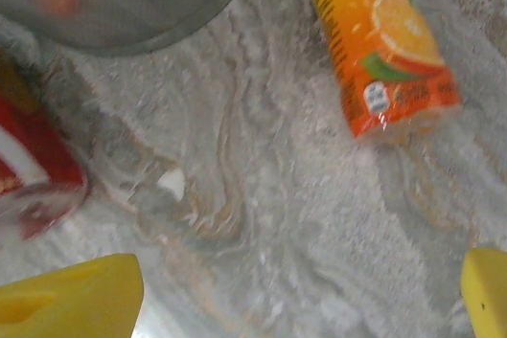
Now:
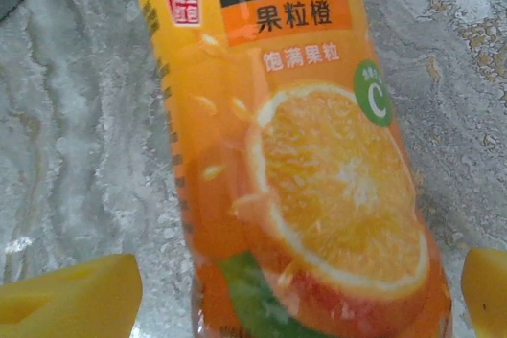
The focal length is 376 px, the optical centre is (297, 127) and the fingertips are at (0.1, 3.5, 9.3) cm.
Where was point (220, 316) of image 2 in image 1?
[363, 80]
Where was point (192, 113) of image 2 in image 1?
[345, 10]
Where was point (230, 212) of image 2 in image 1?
[365, 39]
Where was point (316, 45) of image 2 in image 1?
out of view
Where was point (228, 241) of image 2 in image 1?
[365, 50]
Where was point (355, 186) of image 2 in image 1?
[412, 27]
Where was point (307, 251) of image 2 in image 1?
[397, 47]
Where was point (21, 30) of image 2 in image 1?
[226, 18]
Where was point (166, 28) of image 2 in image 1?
out of view
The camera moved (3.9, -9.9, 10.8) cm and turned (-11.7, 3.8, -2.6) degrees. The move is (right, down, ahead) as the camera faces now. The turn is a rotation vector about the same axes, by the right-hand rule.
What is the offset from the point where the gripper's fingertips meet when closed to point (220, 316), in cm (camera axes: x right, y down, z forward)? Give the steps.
Same point in image 1: (363, 80)
Lens distortion: small
Corrected for the turn = (363, 80) rotated by (11.7, -3.8, 2.6) degrees = (344, 2)
Parallax in y = 2 − 316 = -314 px
Pixels from centre = 2 − 127 = -125 px
Depth = (focal length × move down − pixels from centre × move ahead) / parallax = (376 × (-9.9) − (-125) × 10.8) / (-314) = (-3722.4 − (-1350)) / (-314) = -2372.4 / (-314) = 7.6 cm
Right of the camera = (x − centre x) × depth / focal length = (220 − 297) × 7.6 / 376 = -1.6 cm
Down from the camera = (y − centre y) × depth / focal length = (316 − 127) × 7.6 / 376 = 3.8 cm
From the fingertips = (right, down, depth) − fingertips = (-1.6, 3.8, 7.6) − (0.1, 3.5, 9.3) = (-1.7, 0.3, -1.7) cm
Between the fingers? yes
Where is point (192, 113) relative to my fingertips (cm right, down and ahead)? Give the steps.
Same point in image 1: (345, 10)
Lens distortion: small
Corrected for the turn = (345, 10) rotated by (11.7, -3.8, 2.6) degrees = (330, -78)
Parallax in y = -78 − 113 = -191 px
Pixels from centre = -78 − 127 = -205 px
Depth = (focal length × move down − pixels from centre × move ahead) / parallax = (376 × (-9.9) − (-205) × 10.8) / (-191) = (-3722.4 − (-2214)) / (-191) = -1508.4 / (-191) = 7.9 cm
Right of the camera = (x − centre x) × depth / focal length = (192 − 297) × 7.9 / 376 = -2.2 cm
Down from the camera = (y − centre y) × depth / focal length = (113 − 127) × 7.9 / 376 = -0.3 cm
From the fingertips = (right, down, depth) − fingertips = (-2.2, -0.3, 7.9) − (0.1, 3.5, 9.3) = (-2.3, -3.8, -1.4) cm
Between the fingers? no
